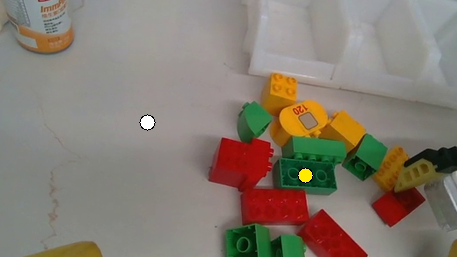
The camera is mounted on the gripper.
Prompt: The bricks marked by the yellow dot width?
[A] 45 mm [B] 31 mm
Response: [B] 31 mm

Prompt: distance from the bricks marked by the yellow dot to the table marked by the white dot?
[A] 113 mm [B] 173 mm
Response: [B] 173 mm

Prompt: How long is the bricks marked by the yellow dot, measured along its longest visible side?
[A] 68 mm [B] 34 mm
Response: [A] 68 mm

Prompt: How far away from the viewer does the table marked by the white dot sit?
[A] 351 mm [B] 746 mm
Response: [A] 351 mm

